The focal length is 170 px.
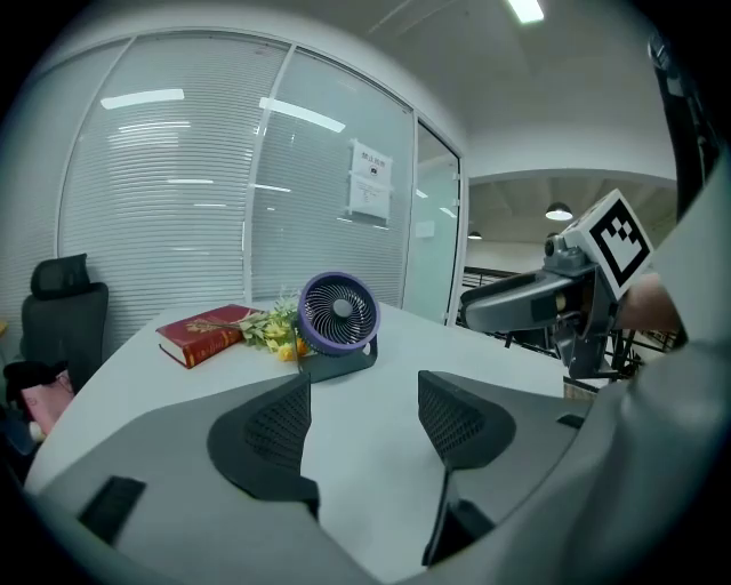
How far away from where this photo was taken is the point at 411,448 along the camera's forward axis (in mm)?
175

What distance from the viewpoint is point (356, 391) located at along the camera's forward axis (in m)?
0.283

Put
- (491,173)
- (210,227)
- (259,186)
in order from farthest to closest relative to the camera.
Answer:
(491,173) → (259,186) → (210,227)

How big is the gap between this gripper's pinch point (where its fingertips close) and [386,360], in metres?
0.295

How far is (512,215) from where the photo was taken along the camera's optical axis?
370.0 cm

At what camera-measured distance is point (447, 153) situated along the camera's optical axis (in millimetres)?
1632

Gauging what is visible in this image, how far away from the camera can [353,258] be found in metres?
1.078

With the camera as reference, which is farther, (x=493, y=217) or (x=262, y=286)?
(x=493, y=217)

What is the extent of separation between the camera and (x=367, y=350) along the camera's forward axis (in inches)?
16.78

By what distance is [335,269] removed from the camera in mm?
1017

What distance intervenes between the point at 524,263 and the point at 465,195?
3.651 meters

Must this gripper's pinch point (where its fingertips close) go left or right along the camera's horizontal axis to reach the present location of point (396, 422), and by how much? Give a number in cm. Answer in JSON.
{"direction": "right", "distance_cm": 3.8}

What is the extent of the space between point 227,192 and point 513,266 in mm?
5841

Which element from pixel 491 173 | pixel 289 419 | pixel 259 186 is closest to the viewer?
pixel 289 419

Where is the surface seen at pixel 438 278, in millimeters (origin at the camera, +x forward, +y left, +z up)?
(1903, -832, 171)

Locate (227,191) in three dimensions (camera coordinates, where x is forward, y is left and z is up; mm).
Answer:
(596, 624, 462)

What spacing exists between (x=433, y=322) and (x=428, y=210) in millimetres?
1406

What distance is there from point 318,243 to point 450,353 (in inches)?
32.52

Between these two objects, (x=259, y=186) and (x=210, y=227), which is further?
(x=259, y=186)

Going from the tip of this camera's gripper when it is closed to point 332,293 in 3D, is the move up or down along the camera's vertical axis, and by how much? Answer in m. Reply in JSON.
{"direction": "up", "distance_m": 0.053}

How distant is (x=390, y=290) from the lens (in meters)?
1.335

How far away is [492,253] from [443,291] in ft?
12.620

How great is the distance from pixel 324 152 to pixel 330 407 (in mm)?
1151

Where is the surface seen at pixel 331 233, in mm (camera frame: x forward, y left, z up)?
(957, 194, 342)

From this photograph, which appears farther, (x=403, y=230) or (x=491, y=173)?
(x=491, y=173)

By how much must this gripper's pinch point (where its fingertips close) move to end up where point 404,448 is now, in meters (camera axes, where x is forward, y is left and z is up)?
(0.066, -0.042, -0.146)

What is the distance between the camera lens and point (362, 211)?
3.375 feet
